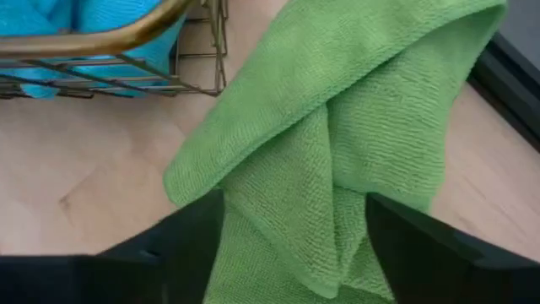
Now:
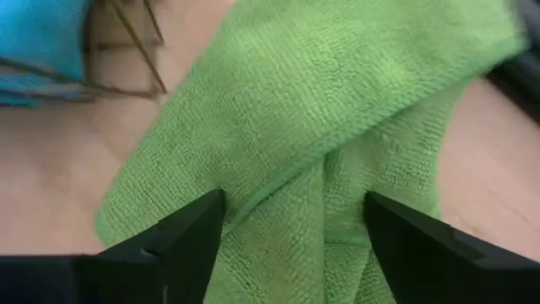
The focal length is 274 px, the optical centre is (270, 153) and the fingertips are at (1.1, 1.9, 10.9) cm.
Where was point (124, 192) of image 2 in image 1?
[183, 155]
